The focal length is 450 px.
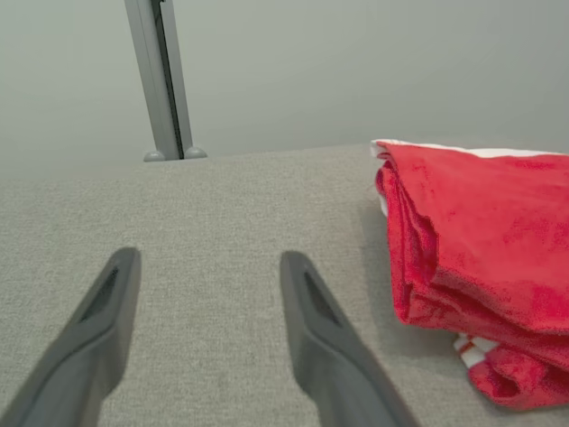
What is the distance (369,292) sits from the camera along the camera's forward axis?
26.5 cm

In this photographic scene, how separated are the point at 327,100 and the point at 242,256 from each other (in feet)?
1.540

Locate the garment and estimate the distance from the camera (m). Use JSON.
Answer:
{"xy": [542, 252], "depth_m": 0.226}

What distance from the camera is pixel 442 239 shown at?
198mm

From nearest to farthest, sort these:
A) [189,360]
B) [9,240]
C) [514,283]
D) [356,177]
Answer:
1. [514,283]
2. [189,360]
3. [9,240]
4. [356,177]

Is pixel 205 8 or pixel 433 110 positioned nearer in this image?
pixel 205 8

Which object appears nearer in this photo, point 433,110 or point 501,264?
point 501,264

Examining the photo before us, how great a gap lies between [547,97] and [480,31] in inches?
6.18

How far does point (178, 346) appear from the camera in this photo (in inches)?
8.97

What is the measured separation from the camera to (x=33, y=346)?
0.739ft

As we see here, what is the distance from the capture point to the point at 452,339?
0.238 m

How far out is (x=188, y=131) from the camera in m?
0.714

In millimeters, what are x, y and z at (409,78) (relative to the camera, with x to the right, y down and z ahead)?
(181, -199, 696)

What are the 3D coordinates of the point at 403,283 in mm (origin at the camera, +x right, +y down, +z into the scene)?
(55, 33, 215)

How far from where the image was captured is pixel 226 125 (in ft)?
2.342

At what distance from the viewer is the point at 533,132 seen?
75.5cm

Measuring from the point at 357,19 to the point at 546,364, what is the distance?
0.554 metres

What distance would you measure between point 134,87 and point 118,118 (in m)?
0.061
